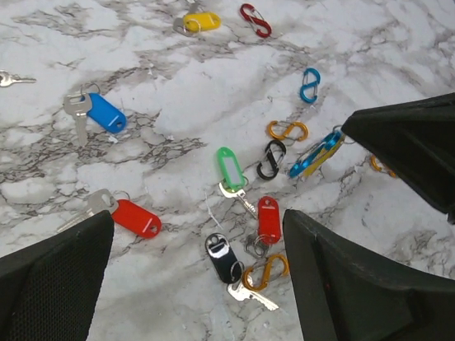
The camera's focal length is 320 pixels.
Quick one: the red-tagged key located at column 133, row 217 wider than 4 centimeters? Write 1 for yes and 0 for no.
0

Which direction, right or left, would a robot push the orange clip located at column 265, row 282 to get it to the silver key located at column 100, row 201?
left

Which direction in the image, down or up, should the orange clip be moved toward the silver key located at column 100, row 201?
up

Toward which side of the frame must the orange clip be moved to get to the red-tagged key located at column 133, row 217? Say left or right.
left

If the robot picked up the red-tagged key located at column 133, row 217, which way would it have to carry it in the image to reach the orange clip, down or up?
down

